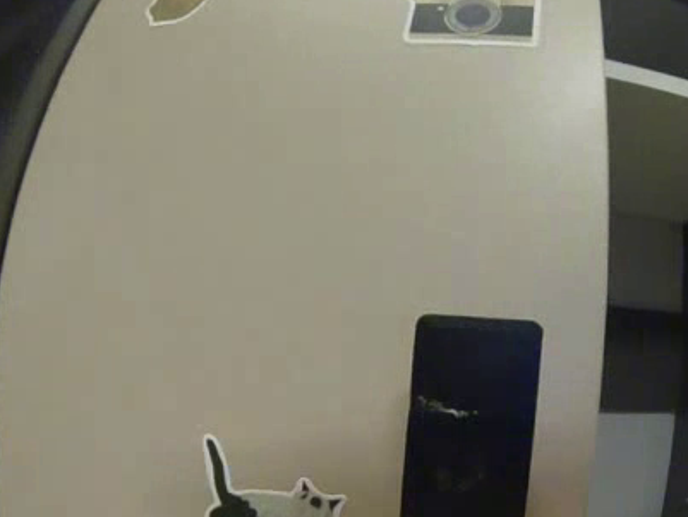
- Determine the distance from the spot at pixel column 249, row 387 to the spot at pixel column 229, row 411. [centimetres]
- 1.3 centimeters
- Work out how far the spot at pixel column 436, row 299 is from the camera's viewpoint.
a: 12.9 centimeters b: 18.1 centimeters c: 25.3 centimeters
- b
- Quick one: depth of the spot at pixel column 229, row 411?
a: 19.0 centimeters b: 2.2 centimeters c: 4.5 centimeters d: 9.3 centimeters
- a
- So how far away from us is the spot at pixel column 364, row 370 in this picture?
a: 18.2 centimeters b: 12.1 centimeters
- a
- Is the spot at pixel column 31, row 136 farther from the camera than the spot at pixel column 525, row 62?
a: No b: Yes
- b
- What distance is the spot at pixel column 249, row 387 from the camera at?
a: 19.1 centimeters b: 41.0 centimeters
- a
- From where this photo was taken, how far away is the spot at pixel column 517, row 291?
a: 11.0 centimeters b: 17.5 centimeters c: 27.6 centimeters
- b
